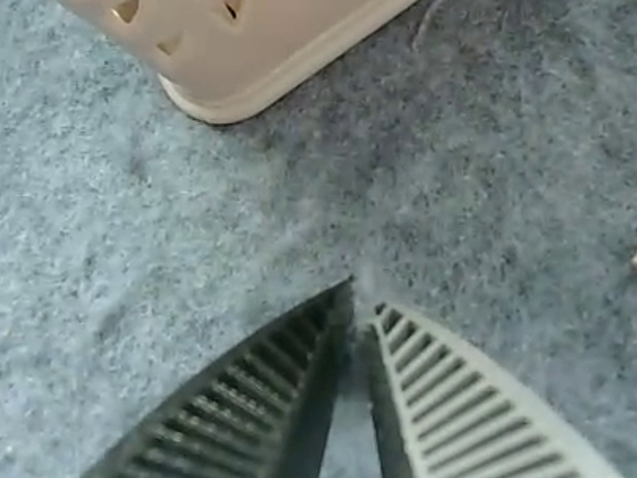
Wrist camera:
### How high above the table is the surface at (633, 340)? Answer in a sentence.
Measured up from the table, the surface at (633, 340) is at 0.0 in.

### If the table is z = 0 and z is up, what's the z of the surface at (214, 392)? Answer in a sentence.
Measured up from the table, the surface at (214, 392) is at 2.1 in.

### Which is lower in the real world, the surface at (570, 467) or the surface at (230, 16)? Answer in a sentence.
Of the surface at (570, 467) and the surface at (230, 16), the surface at (230, 16) is lower.

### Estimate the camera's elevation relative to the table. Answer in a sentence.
The camera is 5.9 in above the table.

